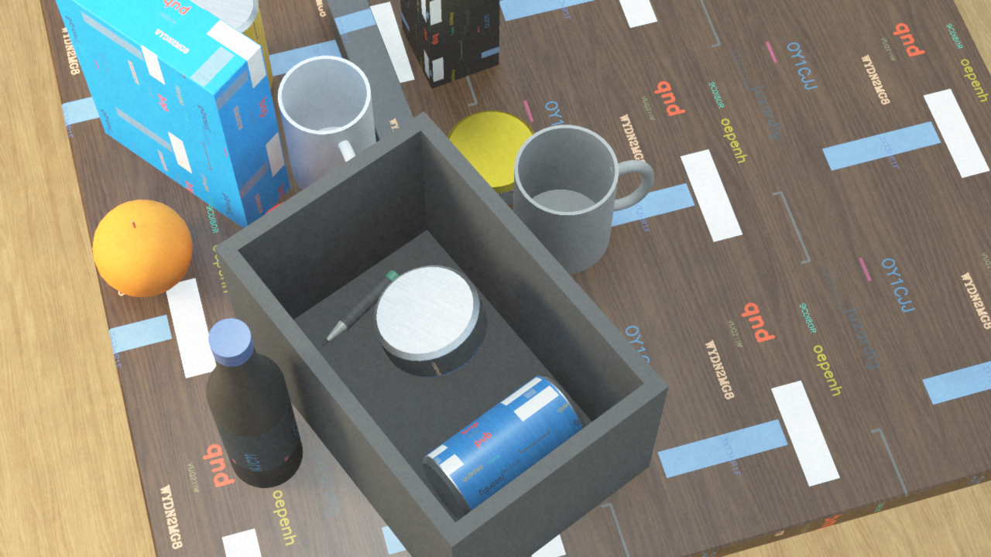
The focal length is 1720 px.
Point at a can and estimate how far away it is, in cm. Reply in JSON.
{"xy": [502, 445], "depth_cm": 135.2}
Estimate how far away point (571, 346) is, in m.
1.360
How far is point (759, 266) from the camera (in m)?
1.500
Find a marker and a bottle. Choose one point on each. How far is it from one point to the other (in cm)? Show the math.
Marker: at (361, 306), depth: about 146.5 cm
Bottle: at (252, 408), depth: about 127.2 cm
Offset across the image: about 9.8 cm
Depth offset = 146.5 - 127.2 = 19.3 cm
Total distance = sqrt(offset across the image^2 + depth offset^2) = sqrt(9.8^2 + 19.3^2) = 21.6 cm
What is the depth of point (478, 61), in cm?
157.2
